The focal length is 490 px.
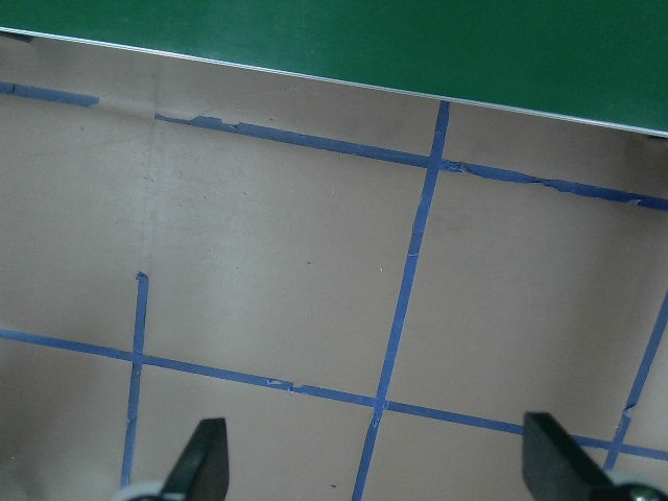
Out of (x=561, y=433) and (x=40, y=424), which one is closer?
(x=561, y=433)

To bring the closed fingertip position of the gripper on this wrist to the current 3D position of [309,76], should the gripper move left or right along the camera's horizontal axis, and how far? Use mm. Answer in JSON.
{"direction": "left", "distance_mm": 31}

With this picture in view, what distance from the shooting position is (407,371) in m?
0.472

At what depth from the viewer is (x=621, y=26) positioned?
0.330m

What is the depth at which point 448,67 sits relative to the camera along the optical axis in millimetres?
339

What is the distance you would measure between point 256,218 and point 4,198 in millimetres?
239

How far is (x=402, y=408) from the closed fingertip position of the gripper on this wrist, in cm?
34.1

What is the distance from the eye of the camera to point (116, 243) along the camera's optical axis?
0.458 m

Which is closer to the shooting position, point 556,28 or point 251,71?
point 556,28

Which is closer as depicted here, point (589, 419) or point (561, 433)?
point (561, 433)

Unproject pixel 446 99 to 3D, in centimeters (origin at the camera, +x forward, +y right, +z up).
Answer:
(34.4, 7.8, 10.7)

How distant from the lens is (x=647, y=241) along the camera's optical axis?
43.1 centimetres

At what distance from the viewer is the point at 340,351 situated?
0.471 m

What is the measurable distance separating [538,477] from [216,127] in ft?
1.236

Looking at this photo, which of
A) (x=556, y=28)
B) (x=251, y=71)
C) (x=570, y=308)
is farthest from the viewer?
(x=570, y=308)

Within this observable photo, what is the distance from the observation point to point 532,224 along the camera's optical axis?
43.3 cm

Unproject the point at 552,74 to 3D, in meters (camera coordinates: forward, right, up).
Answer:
(0.337, 0.150, 0.122)

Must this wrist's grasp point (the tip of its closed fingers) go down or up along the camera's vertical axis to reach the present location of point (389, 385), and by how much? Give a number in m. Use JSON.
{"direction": "down", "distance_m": 0.075}

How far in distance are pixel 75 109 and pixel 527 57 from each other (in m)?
0.377

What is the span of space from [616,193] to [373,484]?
0.367 meters

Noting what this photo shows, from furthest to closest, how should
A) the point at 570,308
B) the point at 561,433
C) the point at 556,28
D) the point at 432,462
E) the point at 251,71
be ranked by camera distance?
the point at 432,462, the point at 570,308, the point at 251,71, the point at 556,28, the point at 561,433

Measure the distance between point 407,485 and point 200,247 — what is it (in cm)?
32.0

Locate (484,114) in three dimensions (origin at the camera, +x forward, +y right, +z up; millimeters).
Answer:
(413, 127, 116)

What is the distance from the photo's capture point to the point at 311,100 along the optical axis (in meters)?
0.419

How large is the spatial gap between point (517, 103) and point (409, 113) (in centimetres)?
10.0

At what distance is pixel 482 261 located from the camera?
0.443 m

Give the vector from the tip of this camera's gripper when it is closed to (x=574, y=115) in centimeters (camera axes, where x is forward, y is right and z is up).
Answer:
(18.0, 15.6, 15.3)
